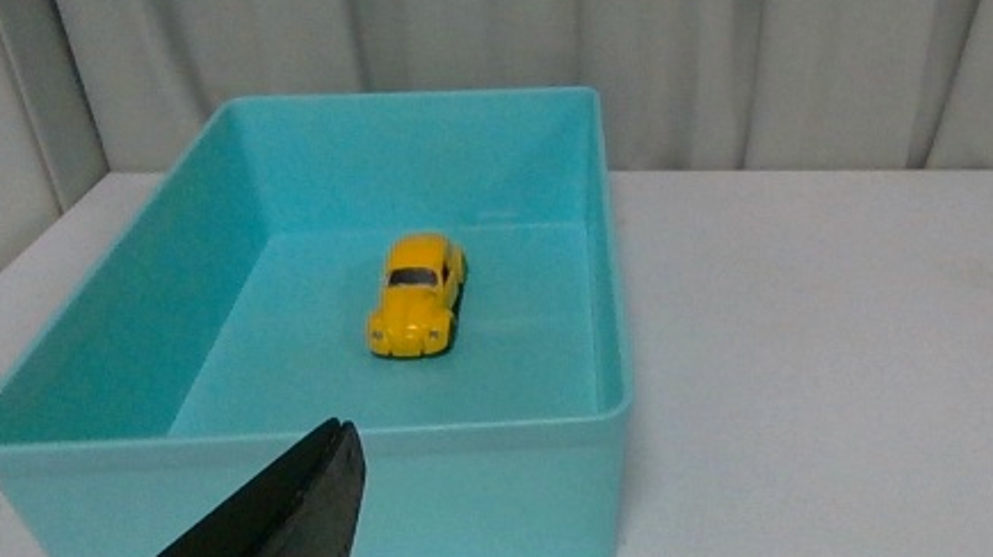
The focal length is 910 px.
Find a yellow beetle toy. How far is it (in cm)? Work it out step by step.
Pixel: (416, 297)
Opposite edges: (381, 290), (457, 304)
Size in pixels = √((457 - 381)² + (304 - 290)²) = 77 px
Real size ≈ 4.2 cm
Distance from the camera = focal length × real size / size in pixels = 910 × 4.2 / 77 = 49.6 cm
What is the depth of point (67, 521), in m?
0.323
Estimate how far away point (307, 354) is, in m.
0.509
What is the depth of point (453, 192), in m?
0.594
